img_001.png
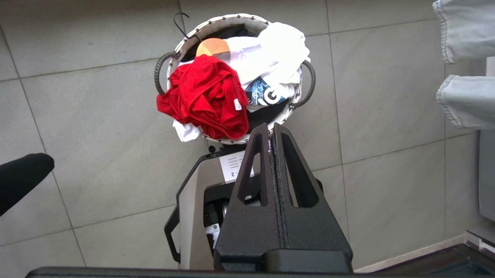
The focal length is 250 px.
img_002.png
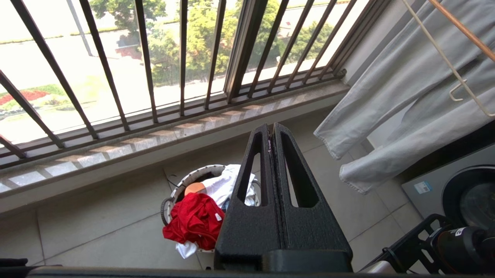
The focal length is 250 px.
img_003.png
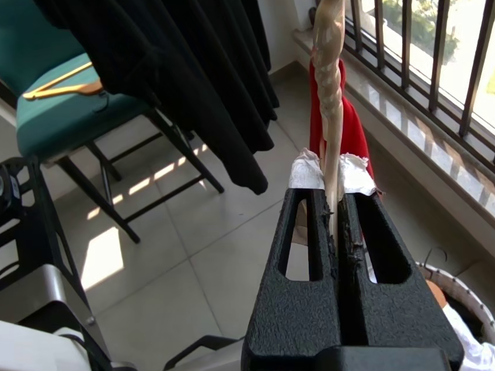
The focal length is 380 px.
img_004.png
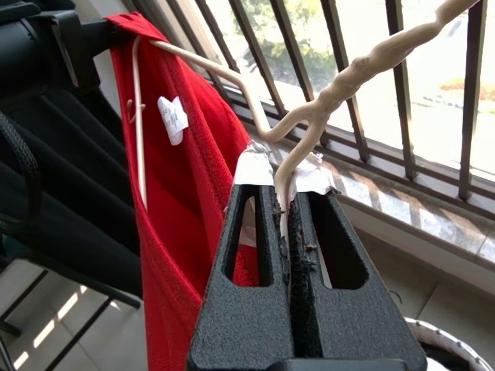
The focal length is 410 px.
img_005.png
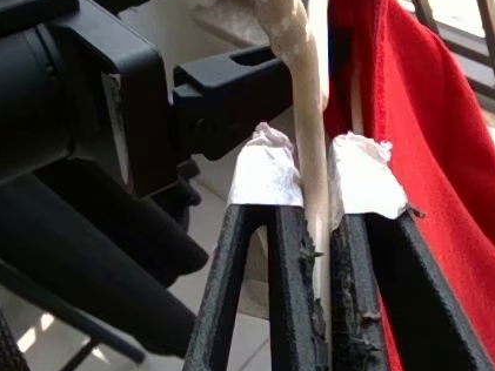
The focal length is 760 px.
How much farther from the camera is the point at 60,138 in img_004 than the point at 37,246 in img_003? 181 millimeters.
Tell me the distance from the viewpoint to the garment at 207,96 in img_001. 639 millimeters.
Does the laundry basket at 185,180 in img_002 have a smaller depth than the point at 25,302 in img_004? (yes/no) Yes.
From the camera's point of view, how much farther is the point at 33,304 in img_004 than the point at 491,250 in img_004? 900 millimeters.
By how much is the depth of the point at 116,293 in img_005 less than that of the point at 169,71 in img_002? 292 millimeters.
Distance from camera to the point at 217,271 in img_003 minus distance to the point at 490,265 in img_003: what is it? 395 millimeters.
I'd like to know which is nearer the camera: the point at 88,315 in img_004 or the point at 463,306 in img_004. The point at 463,306 in img_004.
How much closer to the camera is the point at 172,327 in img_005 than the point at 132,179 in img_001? 225 millimeters.
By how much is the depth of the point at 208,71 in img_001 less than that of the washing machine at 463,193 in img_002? 753 millimeters.
